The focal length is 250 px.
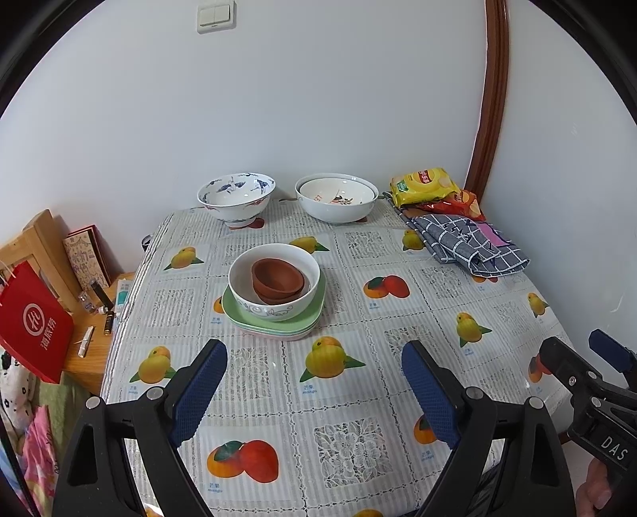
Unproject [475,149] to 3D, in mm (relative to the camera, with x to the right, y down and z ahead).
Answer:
(551, -439, 622)

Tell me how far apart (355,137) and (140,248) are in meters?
0.734

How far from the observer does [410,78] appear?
467mm

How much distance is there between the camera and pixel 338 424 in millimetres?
249

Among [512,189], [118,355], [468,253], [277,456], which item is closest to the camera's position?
[277,456]

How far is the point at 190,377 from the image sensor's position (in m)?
0.080

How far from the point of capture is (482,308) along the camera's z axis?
382 mm

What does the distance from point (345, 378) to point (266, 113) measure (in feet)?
1.938

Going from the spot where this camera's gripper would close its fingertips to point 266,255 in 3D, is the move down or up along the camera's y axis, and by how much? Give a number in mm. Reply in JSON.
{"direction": "up", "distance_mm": 68}

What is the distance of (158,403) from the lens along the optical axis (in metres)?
0.064

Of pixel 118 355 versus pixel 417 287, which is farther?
pixel 417 287

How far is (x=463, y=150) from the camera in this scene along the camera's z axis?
632 millimetres

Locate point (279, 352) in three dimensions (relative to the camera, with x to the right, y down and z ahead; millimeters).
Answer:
(-47, 102, 320)

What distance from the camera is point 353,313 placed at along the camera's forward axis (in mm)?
372

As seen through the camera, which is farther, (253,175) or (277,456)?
(253,175)

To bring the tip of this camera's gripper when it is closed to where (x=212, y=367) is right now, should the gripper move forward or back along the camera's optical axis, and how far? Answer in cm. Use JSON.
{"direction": "back", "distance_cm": 3.6}

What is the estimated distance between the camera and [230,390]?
273mm

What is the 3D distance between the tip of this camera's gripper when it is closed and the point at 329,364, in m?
0.197

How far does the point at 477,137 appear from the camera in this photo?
0.591 m

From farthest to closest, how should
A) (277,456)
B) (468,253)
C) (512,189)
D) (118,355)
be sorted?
(512,189) → (468,253) → (118,355) → (277,456)

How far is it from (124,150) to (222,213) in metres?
0.390

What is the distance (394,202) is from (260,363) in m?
0.523

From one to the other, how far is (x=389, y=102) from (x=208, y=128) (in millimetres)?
477

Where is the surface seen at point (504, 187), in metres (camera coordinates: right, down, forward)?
(0.622, -0.295, 0.582)

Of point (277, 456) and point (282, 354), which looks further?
point (282, 354)

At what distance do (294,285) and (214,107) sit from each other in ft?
1.599

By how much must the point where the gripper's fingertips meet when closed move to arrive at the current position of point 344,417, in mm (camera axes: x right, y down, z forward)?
(36, 132, 125)
